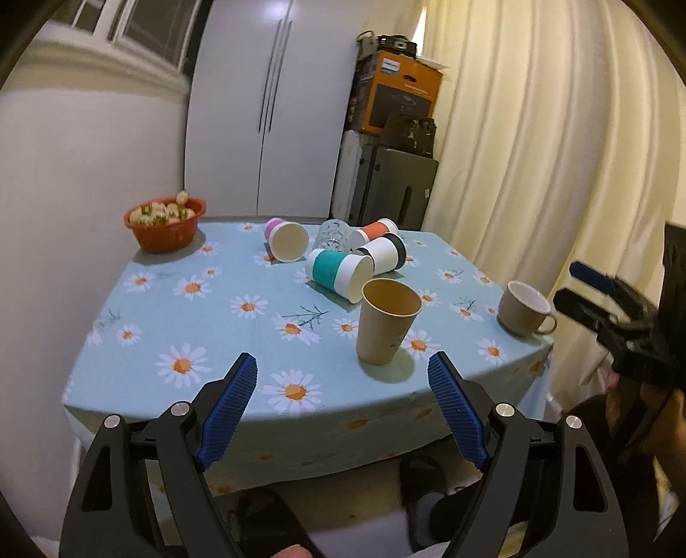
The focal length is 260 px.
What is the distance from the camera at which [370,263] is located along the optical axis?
1.350 feet

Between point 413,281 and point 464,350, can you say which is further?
point 413,281

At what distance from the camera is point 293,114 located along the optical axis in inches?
53.87

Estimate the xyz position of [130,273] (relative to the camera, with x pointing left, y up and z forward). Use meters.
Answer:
(0.381, 0.025, 0.358)

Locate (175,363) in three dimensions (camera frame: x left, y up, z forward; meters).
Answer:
(0.193, -0.086, 0.249)

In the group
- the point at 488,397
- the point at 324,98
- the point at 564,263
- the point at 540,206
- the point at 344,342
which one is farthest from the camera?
the point at 324,98

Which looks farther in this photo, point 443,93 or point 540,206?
point 443,93

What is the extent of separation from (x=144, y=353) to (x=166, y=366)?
39 mm

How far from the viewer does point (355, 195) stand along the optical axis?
1521 millimetres

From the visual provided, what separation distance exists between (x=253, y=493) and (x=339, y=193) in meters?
1.69

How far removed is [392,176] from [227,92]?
1.12 m

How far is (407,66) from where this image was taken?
1.09 meters

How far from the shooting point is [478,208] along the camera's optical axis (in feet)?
3.69

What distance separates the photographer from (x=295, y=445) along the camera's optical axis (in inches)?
10.61

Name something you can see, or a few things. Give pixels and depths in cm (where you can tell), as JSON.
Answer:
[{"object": "clear glass", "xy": [333, 234]}, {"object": "blue daisy cloth", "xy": [223, 301], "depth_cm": 35.9}, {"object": "brown paper cup", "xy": [387, 321], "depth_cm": 26.6}, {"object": "beige mug", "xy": [524, 307], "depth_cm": 37.1}]

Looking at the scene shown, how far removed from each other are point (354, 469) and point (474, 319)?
0.46 meters

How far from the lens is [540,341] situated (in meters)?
0.40

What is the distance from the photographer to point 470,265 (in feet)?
2.08
